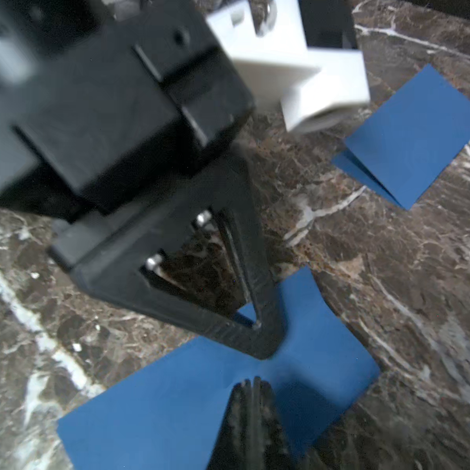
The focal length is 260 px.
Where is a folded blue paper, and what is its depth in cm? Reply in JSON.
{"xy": [413, 138], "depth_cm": 18.1}
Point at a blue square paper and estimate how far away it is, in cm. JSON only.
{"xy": [169, 407], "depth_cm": 11.0}
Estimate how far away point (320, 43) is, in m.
0.105
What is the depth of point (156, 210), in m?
0.084
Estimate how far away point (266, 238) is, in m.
0.161
